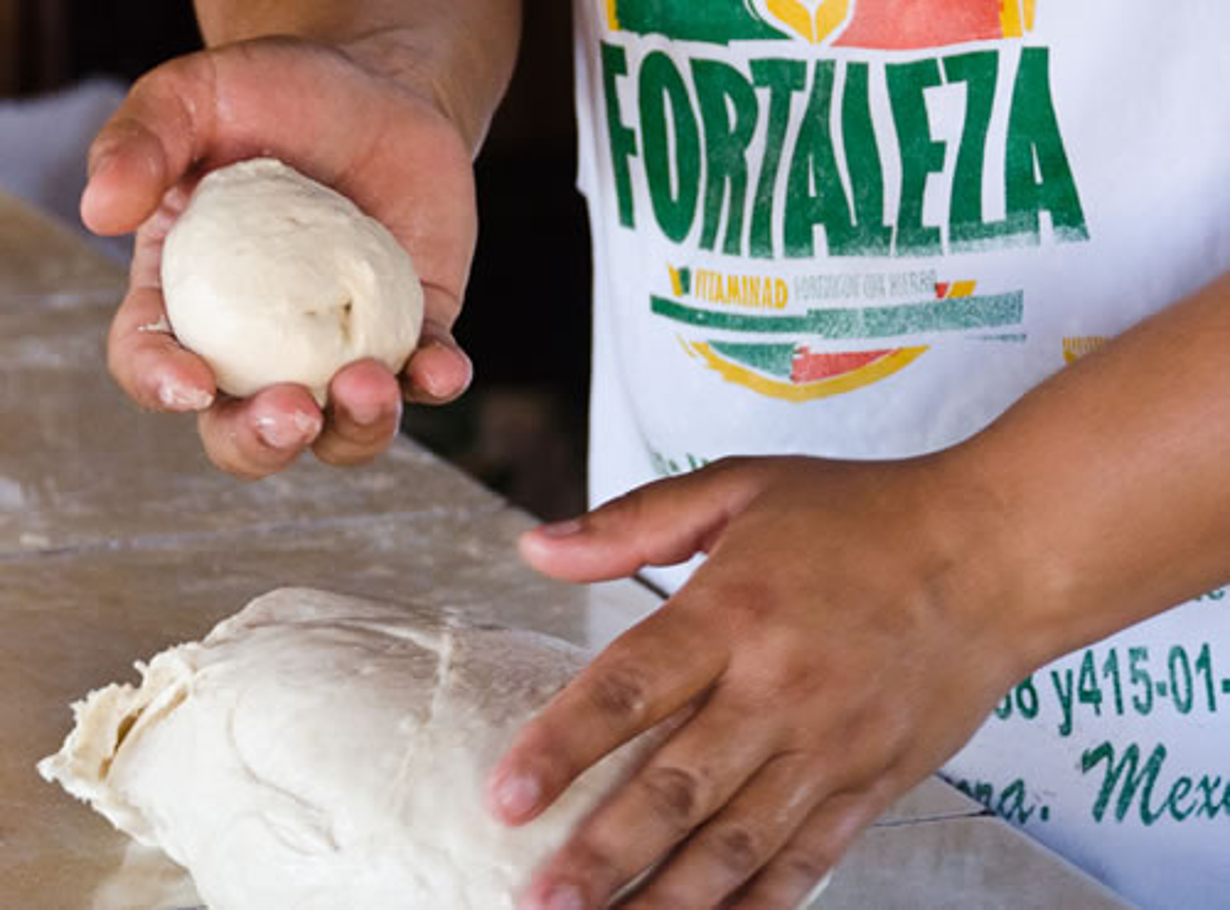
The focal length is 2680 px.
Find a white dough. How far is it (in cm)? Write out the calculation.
Position in the image: (286, 281)
Edges: (168, 237), (416, 333)
Apparent span = √((416 - 168)² + (333 - 237)²) = 266 px
Real span ≈ 7.0 cm
Depth = focal length × real span / apparent span = 2680 × 7.0 / 266 = 70.5 cm
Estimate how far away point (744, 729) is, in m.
0.578
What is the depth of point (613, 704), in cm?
57.3
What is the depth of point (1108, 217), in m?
0.773
